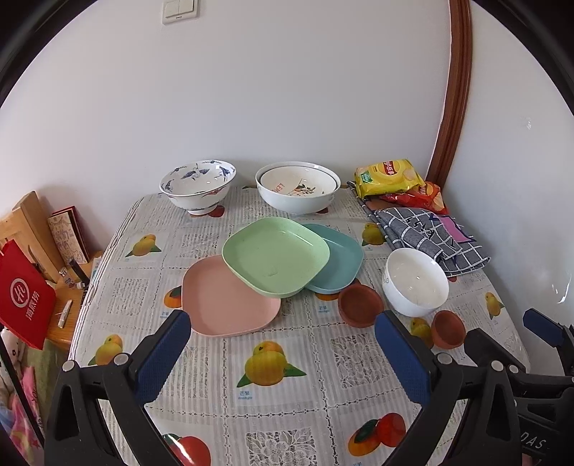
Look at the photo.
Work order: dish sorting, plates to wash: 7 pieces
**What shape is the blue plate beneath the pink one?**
Green

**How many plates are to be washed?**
The work order lists 7 pieces to wash.

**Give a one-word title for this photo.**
Tableware

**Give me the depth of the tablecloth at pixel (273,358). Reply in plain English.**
The z-distance from the camera to the tablecloth at pixel (273,358) is 0.266 m.

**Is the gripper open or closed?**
Open

